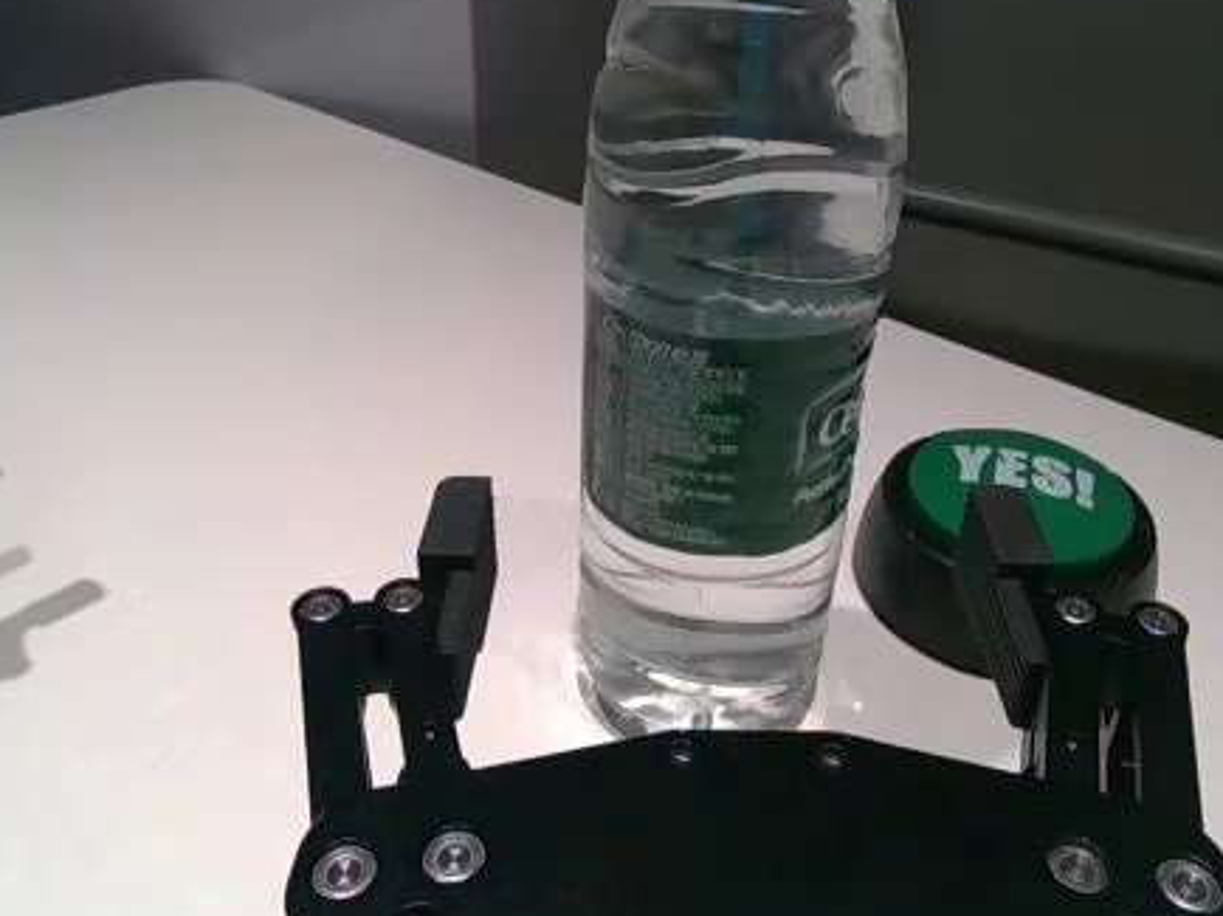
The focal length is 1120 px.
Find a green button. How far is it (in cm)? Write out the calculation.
Position in the image: (1083, 505)
Opposite edges: (910, 466), (1134, 522)
Size in the image = sqrt((1134 - 910)^2 + (522 - 466)^2) = 231 px
Real size ≈ 5.8 cm
Distance = focal length * real size / size in the image = 1120 * 5.8 / 231 = 28.1 cm
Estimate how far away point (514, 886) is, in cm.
10.1
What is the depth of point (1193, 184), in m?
0.764
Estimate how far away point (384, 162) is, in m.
0.616
